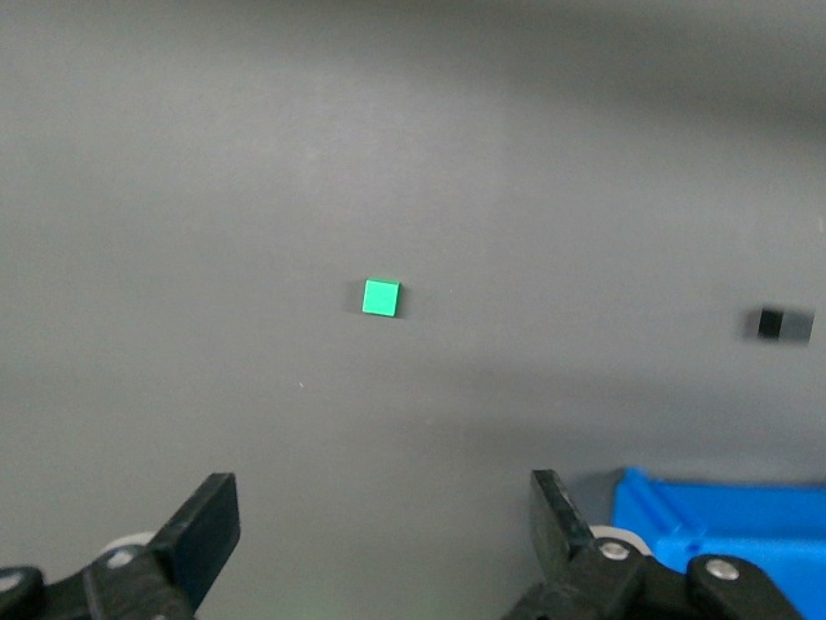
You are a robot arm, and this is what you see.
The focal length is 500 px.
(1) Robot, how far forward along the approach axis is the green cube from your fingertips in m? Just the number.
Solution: 0.390
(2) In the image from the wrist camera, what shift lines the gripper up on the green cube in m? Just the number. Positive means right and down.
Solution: -0.031, -0.055
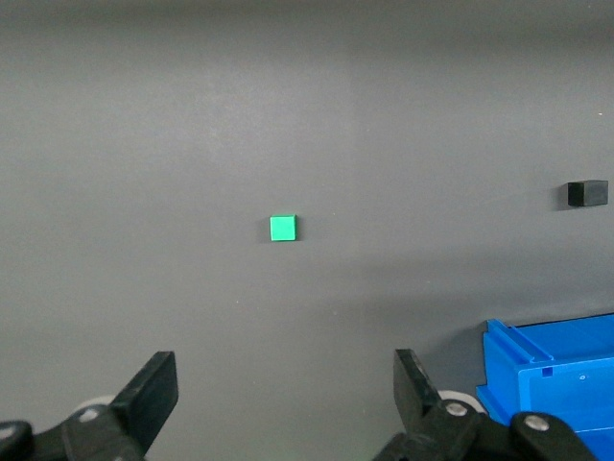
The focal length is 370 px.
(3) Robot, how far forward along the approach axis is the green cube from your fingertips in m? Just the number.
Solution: 0.394
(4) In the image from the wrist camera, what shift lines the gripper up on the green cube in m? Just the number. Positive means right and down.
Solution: -0.031, -0.042
